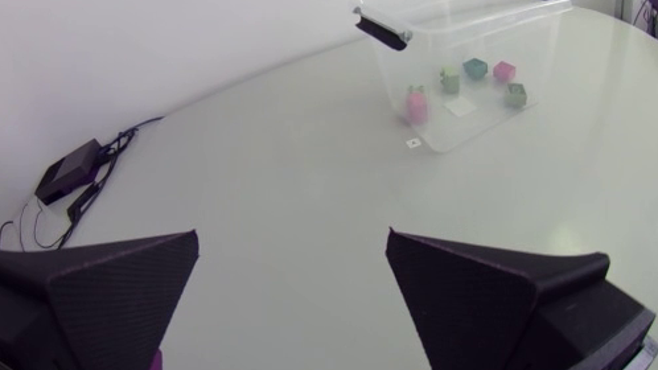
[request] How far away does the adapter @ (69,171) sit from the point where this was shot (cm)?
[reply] 52.0
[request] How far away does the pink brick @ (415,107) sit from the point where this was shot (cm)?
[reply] 37.2
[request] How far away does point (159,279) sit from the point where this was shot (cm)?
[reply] 7.2
